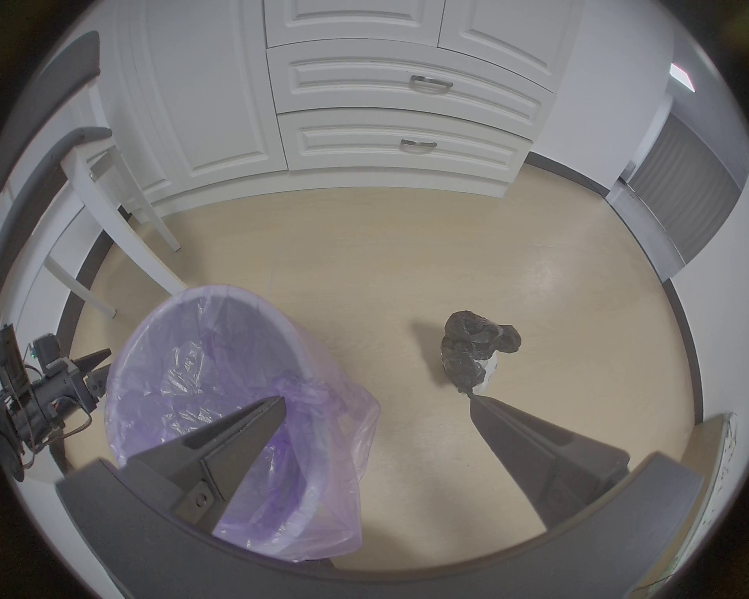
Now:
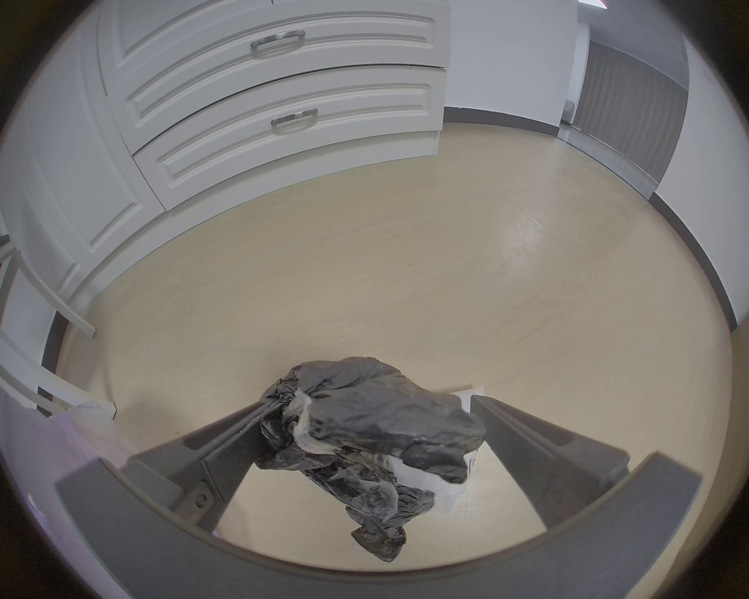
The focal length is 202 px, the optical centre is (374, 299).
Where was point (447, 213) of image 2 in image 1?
[498, 253]
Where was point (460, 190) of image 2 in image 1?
[510, 237]
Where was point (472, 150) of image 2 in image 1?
[527, 200]
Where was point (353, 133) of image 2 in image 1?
[452, 168]
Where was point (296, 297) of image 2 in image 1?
[407, 277]
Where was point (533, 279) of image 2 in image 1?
[535, 310]
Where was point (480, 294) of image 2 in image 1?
[504, 308]
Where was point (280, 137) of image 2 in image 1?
[402, 152]
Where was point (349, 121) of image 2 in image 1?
[453, 159]
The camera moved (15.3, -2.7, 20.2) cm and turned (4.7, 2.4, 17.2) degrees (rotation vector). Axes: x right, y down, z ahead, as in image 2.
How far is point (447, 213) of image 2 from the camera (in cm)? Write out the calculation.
Match in image 1: (498, 253)
Lens distortion: too large to triangulate
Estimated depth ~ 35.6 cm
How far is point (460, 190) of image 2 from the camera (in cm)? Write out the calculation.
Match in image 1: (510, 237)
Lens distortion: too large to triangulate
Estimated depth ~ 41.0 cm
